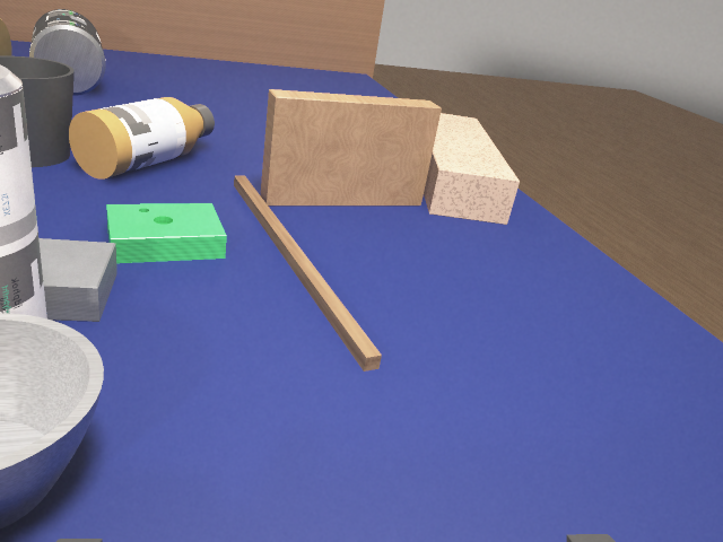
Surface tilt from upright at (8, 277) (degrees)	0 deg
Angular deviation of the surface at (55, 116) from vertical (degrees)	6 deg
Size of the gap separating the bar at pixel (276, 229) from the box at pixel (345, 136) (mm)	5 mm
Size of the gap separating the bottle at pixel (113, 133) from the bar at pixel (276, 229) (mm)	58 mm
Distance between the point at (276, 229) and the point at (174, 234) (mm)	76 mm
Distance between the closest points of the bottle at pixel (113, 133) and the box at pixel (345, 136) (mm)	84 mm
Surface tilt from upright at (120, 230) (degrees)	90 deg
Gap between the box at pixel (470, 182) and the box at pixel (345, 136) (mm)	6 mm
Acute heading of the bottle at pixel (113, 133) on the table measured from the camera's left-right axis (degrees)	62 deg
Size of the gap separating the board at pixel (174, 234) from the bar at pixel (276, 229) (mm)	36 mm
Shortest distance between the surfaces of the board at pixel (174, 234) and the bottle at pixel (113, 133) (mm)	72 mm
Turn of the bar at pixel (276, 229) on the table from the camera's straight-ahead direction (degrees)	30 deg
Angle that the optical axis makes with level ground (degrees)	28 deg
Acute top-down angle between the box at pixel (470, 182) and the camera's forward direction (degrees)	6 deg
